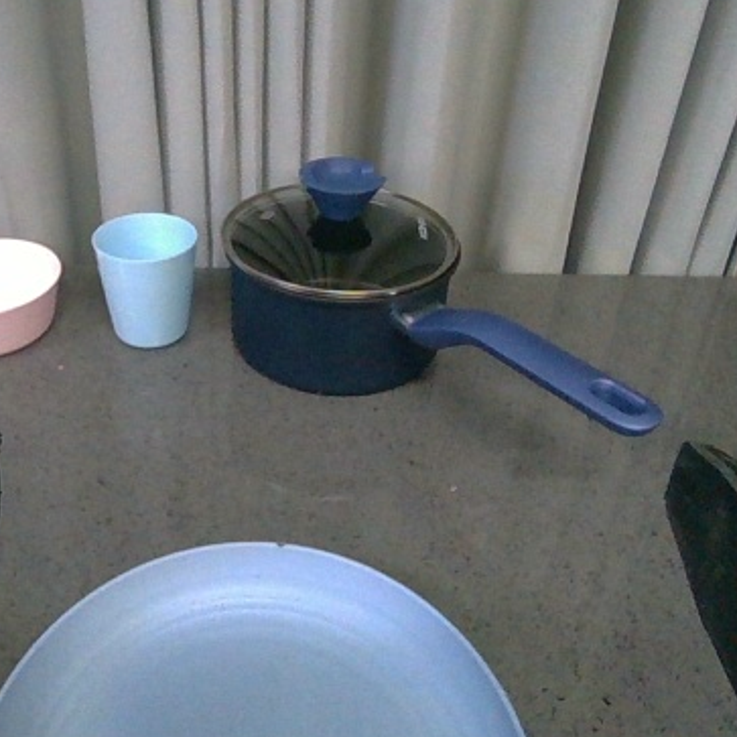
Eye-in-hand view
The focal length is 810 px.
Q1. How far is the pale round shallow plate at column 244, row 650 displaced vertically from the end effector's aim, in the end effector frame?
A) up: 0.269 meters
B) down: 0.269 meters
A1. B

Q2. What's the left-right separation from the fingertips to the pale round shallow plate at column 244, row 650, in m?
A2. Left: 0.016 meters

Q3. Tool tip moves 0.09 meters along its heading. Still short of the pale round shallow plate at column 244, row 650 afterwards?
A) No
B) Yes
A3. B

